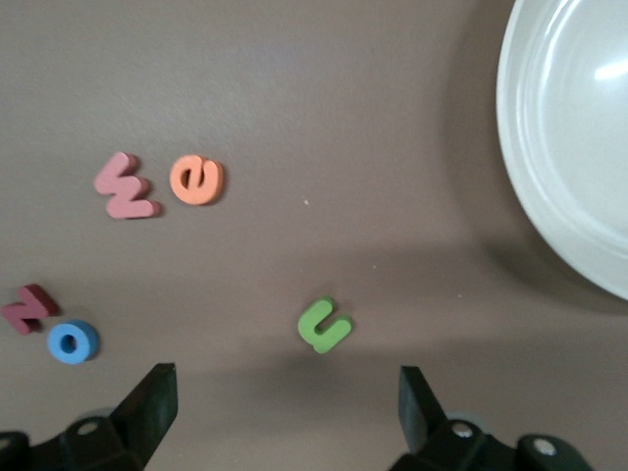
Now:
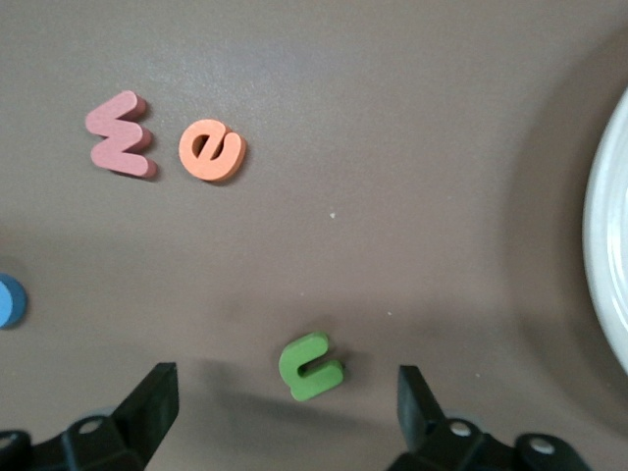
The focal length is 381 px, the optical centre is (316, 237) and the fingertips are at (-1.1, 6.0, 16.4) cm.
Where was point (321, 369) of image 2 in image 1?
[332, 324]
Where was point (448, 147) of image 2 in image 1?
[383, 119]
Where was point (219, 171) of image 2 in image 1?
[207, 194]
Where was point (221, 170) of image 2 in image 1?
[208, 193]
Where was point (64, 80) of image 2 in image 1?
[68, 158]
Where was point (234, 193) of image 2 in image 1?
[224, 208]
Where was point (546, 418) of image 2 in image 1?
[524, 314]
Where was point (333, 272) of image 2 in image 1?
[320, 246]
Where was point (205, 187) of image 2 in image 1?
[201, 210]
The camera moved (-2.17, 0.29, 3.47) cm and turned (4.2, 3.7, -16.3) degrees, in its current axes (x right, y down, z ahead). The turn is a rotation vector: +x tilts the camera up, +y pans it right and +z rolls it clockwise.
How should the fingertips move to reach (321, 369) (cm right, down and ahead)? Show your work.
Match in image 1: (332, 324)
Lens distortion: small
Without the rotation = (332, 324) rotated by (-4.2, -3.7, 16.3) degrees = (278, 351)
Disparity in x = 278 − 321 = -43 px
Pixels from centre = 278 − 316 = -38 px
Depth = (focal length × move right − pixels from centre × move ahead) ÷ disparity = (381 × (-2.17) − (-38) × 3.47) ÷ (-43) = (-826.77 − (-131.86)) ÷ (-43) = -694.91 ÷ (-43) = 16.2 cm
Right of the camera = (x − centre x) × depth ÷ focal length = (321 − 316) × 16.2 ÷ 381 = 0.2 cm
Down from the camera = (y − centre y) × depth ÷ focal length = (369 − 237) × 16.2 ÷ 381 = 5.6 cm
Offset = (right, down, depth) − fingertips = (0.2, 5.6, 16.2) − (-1.1, 6.0, 16.4) = (1.3, -0.4, -0.2) cm
Would closing now pinch that exact spot? yes
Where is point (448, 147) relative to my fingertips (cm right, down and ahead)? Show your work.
Match in image 1: (383, 119)
Lens distortion: small
Without the rotation = (383, 119) rotated by (-4.2, -3.7, 16.3) degrees = (383, 169)
Disparity in x = 383 − 448 = -65 px
Pixels from centre = 383 − 316 = 67 px
Depth = (focal length × move right − pixels from centre × move ahead) ÷ disparity = (381 × (-2.17) − 67 × 3.47) ÷ (-65) = (-826.77 − 232.49) ÷ (-65) = -1059.26 ÷ (-65) = 16.3 cm
Right of the camera = (x − centre x) × depth ÷ focal length = (448 − 316) × 16.3 ÷ 381 = 5.6 cm
Down from the camera = (y − centre y) × depth ÷ focal length = (147 − 237) × 16.3 ÷ 381 = -3.9 cm
Offset = (right, down, depth) − fingertips = (5.6, -3.9, 16.3) − (-1.1, 6.0, 16.4) = (6.7, -9.9, -0.1) cm
Would closing now pinch that exact spot? no
